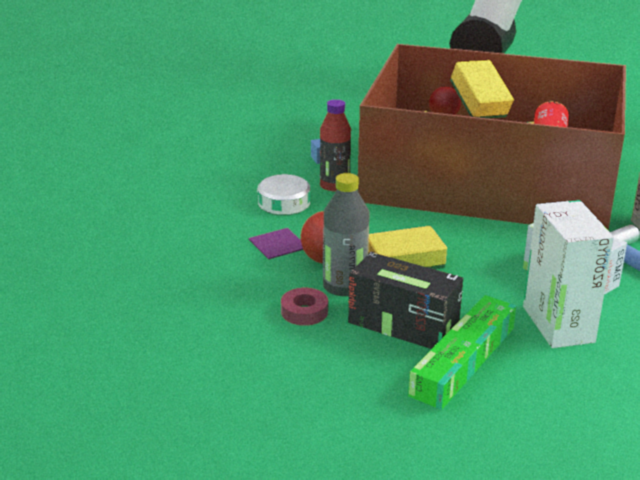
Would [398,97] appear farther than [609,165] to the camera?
Yes

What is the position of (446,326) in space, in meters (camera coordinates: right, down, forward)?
(0.162, 0.111, 1.300)

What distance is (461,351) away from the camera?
1.244m

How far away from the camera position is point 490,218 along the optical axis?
1613 mm

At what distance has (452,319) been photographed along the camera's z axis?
4.320 feet

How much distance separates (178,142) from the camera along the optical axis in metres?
1.859

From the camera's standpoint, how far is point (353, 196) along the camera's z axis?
1361 millimetres

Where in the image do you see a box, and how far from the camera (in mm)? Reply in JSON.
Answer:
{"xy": [567, 273], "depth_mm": 1260}

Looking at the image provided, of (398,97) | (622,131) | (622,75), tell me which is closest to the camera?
(622,131)

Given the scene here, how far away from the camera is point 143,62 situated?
2.219 meters

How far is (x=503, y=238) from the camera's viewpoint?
61.50 inches

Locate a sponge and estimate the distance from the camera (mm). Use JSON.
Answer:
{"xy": [411, 246], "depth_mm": 1469}

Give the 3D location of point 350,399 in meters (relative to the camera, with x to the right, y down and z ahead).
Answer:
(0.037, 0.193, 1.223)

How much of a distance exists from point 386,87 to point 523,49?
67.0 centimetres

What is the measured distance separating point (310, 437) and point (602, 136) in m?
0.664

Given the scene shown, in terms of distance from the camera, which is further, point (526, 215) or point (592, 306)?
point (526, 215)

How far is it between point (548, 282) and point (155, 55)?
1.250 m

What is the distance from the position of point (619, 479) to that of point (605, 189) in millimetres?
558

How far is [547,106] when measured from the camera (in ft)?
5.394
